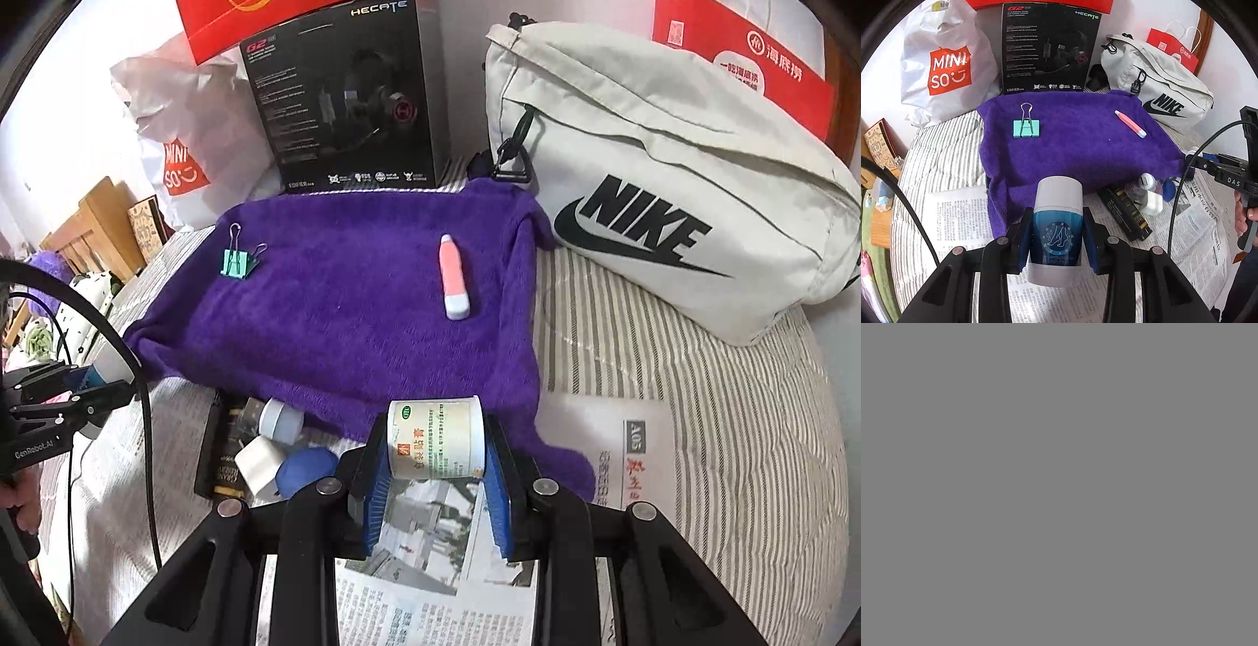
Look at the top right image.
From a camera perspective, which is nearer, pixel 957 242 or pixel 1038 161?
pixel 957 242

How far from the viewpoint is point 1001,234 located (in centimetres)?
13.2

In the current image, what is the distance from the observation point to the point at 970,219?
15.7 centimetres

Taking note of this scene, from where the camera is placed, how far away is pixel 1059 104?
287 millimetres

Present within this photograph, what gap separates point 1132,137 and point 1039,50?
0.888 feet

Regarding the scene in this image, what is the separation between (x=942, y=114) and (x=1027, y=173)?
0.768 feet

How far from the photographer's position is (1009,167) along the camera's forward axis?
0.20 m

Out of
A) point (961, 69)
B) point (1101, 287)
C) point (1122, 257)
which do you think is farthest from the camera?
point (961, 69)

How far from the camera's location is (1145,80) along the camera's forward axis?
0.883ft

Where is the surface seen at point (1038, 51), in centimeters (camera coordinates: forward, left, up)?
(25.0, 4.0, 25.9)

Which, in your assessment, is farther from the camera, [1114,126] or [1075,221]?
[1114,126]

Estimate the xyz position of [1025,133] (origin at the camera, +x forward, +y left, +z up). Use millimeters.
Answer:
(234, 52, 62)

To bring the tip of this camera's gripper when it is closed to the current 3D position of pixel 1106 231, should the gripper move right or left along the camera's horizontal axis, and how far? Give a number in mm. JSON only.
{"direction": "right", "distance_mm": 30}

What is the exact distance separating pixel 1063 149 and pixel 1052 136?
0.03 meters

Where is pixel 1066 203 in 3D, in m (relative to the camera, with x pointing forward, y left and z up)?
(0.098, -0.006, -0.020)

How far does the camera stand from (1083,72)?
32.0cm

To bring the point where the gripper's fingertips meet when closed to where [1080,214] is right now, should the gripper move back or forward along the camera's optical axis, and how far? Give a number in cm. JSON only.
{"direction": "back", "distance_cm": 3.2}

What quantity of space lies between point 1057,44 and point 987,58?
5.95 inches

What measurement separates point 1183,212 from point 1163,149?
134 mm

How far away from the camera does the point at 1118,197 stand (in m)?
0.18

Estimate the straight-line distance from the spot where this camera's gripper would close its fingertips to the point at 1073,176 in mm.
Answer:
84

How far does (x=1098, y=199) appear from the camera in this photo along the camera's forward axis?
7.65 inches

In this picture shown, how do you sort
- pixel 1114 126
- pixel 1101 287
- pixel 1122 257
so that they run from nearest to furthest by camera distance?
1. pixel 1122 257
2. pixel 1101 287
3. pixel 1114 126

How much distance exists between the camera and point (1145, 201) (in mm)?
174

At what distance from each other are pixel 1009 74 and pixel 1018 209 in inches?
11.53

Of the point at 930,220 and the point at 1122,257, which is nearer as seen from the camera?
the point at 1122,257

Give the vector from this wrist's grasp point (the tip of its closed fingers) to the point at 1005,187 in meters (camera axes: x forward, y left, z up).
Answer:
(0.014, 0.051, 0.020)
